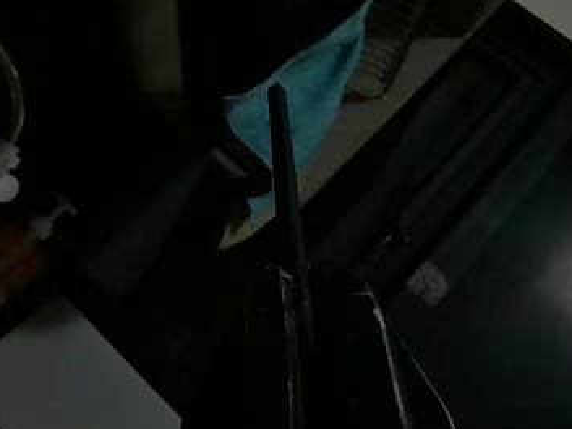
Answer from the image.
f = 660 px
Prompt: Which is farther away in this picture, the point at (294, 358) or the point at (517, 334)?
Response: the point at (517, 334)

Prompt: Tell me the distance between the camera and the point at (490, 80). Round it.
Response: roughly 1.11 m

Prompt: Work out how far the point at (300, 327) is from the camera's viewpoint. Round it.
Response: roughly 0.09 m

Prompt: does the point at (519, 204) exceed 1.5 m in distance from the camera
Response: no

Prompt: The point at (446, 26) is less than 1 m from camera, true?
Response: yes

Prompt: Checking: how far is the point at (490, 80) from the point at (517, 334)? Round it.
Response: roughly 0.42 m

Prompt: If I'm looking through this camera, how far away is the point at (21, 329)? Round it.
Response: roughly 0.88 m

